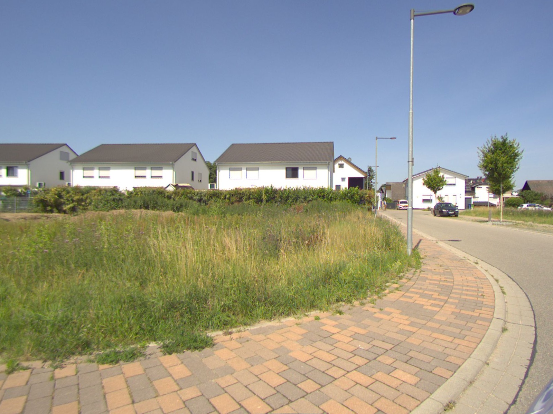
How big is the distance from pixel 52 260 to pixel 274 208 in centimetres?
2019

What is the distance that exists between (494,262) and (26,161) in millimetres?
53577

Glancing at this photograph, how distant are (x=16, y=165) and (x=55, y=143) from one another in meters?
7.16

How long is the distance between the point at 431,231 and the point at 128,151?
4232 centimetres

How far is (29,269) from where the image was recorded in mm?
4901

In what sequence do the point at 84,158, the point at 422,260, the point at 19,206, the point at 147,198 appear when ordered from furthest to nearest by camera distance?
the point at 84,158, the point at 19,206, the point at 147,198, the point at 422,260

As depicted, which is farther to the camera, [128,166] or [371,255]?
[128,166]

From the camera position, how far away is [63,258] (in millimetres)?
6235

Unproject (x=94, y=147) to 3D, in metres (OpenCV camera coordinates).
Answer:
(-25.93, -8.28, 50.22)

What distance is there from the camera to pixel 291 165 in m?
40.8

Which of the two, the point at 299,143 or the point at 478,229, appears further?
the point at 299,143

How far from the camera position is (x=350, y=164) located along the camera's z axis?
6358 cm

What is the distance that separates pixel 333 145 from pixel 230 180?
49.7ft

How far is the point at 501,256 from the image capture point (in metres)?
8.94

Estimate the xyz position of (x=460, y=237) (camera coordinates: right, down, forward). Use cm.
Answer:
(755, 121, 1375)

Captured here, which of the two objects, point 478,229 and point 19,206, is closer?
point 478,229

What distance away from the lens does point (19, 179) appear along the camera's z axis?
152 ft

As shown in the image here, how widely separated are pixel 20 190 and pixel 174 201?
82.1 ft

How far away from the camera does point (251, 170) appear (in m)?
41.8

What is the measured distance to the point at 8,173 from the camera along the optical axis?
153ft

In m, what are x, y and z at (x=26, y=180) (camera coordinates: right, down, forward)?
(-32.52, -3.30, 46.27)

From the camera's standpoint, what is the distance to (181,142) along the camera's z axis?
50.1m

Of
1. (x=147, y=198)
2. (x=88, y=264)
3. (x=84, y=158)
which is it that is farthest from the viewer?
(x=84, y=158)
